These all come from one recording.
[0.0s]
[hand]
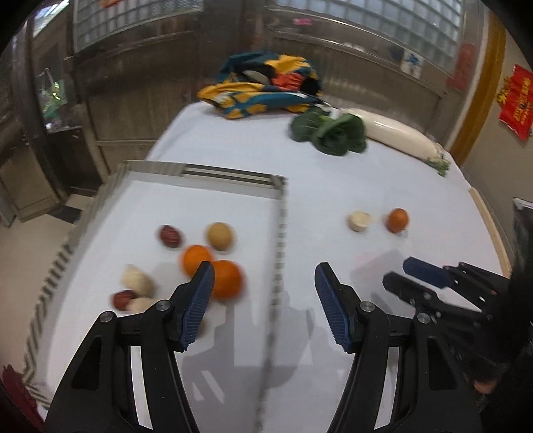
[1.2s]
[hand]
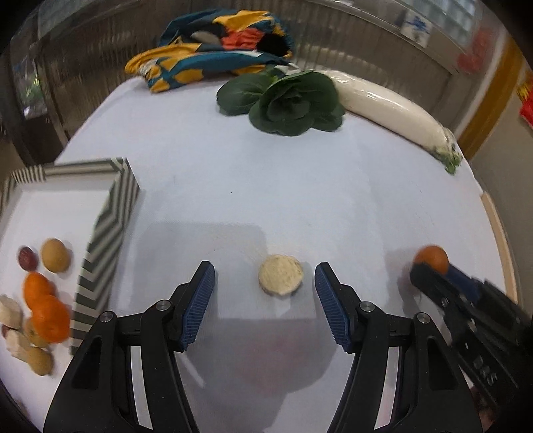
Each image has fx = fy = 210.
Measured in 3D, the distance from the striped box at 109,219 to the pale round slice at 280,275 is 116 mm.
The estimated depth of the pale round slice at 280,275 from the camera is 115 mm.
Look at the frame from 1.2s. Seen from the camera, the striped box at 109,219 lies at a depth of 108 mm.
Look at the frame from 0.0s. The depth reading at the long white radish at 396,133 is 381 mm.
